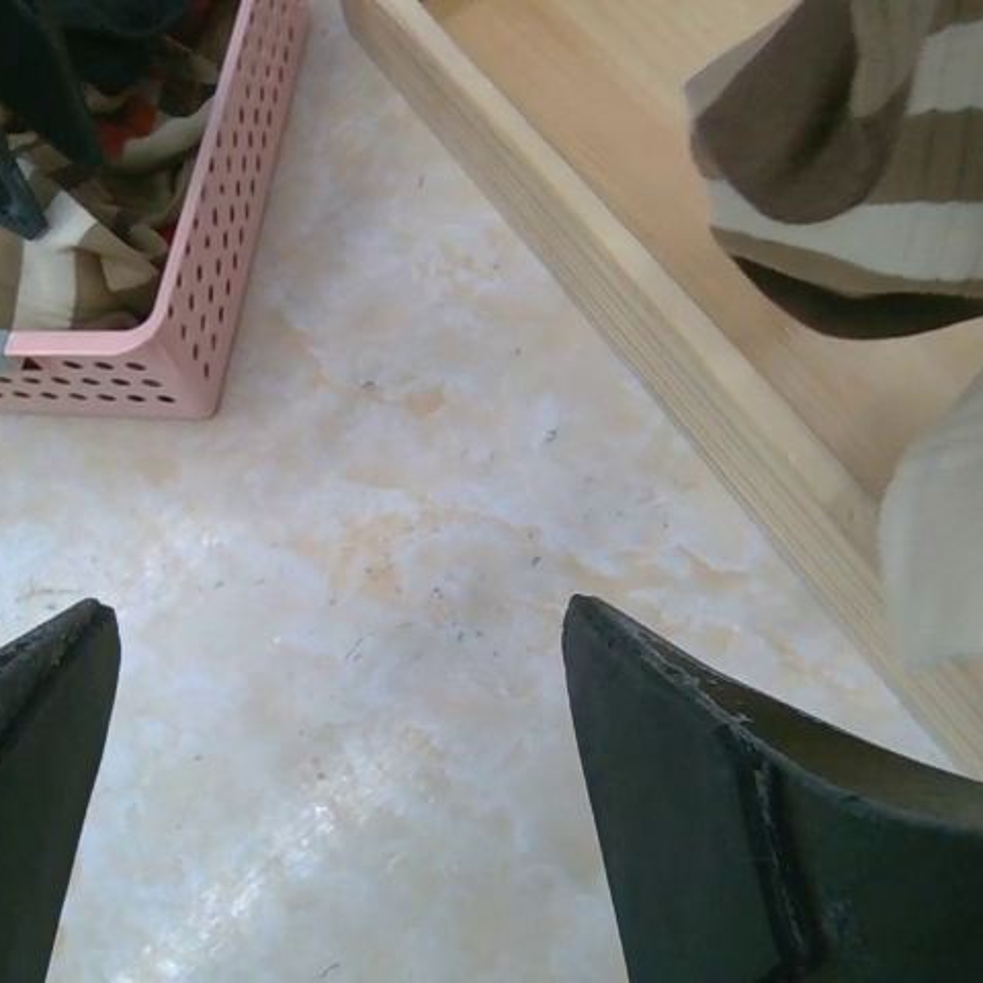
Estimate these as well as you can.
Question: So is the pink basket seen at (148,369) left of the fingers, or right of them? Tell me briefly.
Answer: The pink basket seen at (148,369)? left.

Question: you're the gripper. is the brown-and-cream striped ribbed sock seen at (895,117) less than 20 centimeters from your fingertips?
Answer: Yep

Question: From the camera, how far is the pink basket seen at (148,369)? Answer in a sentence.
Answer: It's about 36.2 centimeters away.

